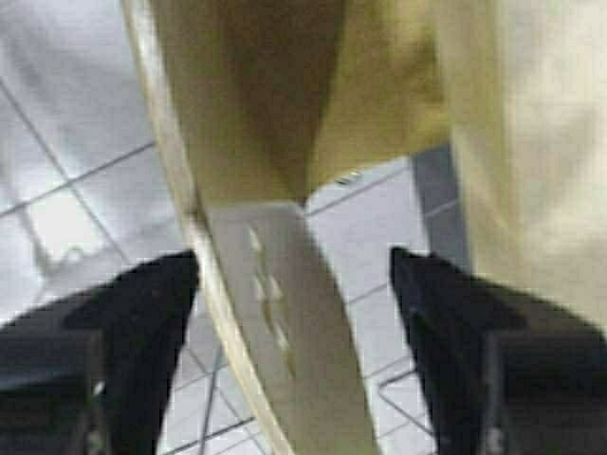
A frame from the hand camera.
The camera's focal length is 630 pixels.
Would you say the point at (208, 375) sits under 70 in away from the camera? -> Yep.
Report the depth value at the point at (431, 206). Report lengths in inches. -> Approximately 46.7 in.
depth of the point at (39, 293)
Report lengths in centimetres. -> Approximately 105.5 cm.
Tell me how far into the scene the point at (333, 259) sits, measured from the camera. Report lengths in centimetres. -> Approximately 118.6 cm.
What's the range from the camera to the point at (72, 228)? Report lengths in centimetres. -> Approximately 100.2 cm.
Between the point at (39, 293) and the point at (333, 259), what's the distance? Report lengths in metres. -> Approximately 0.519 m.
